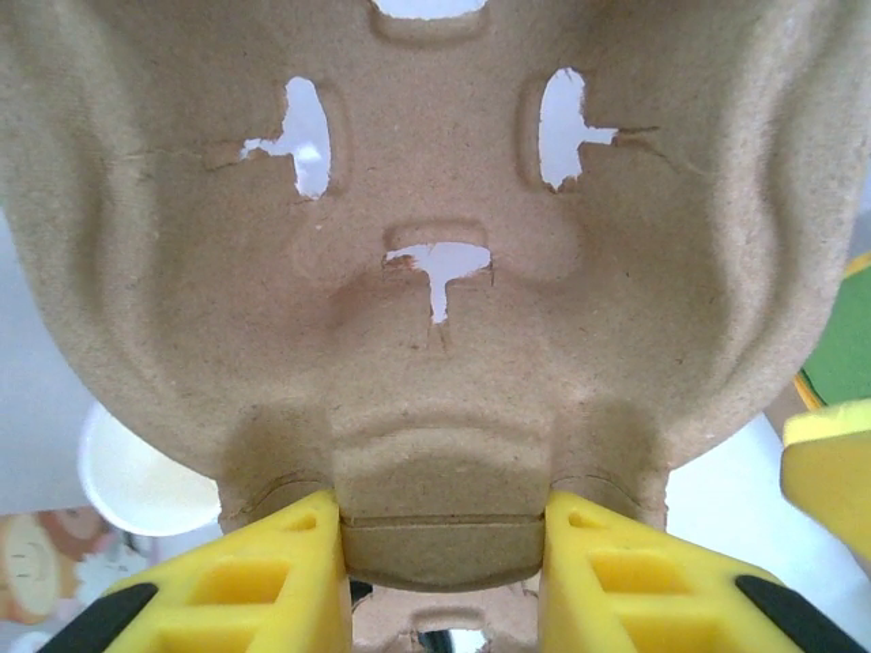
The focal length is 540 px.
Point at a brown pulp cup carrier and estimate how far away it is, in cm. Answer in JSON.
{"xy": [237, 313], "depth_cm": 9.0}
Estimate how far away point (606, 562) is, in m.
0.07
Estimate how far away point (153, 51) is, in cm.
6.6
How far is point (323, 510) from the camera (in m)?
0.08
